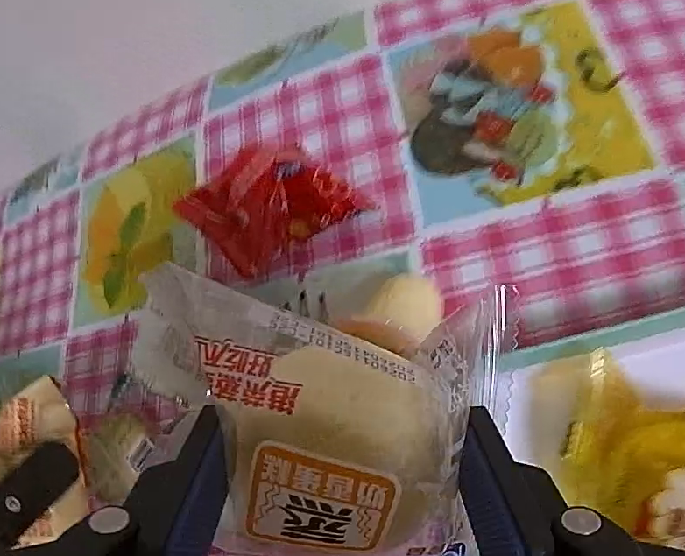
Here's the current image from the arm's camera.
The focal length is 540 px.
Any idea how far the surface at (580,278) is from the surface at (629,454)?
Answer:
Taking depth into account, the surface at (580,278) and the surface at (629,454) are 9.0 cm apart.
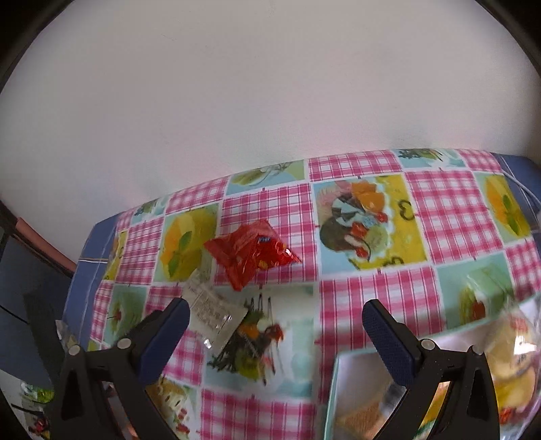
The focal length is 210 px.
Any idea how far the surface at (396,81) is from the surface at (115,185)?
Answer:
Taking depth into account, the surface at (396,81) and the surface at (115,185) are 54.2 cm apart.
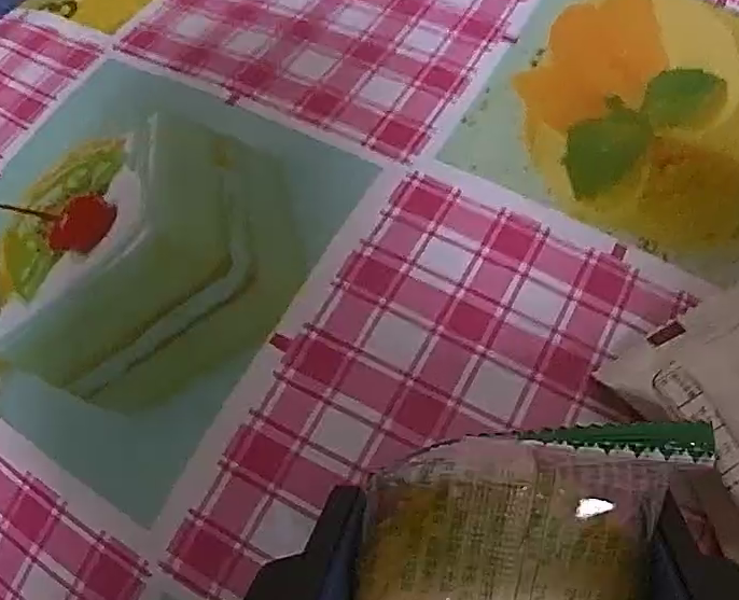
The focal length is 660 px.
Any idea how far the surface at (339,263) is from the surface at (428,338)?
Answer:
Taking depth into account, the surface at (339,263) and the surface at (428,338) are 3.1 cm apart.
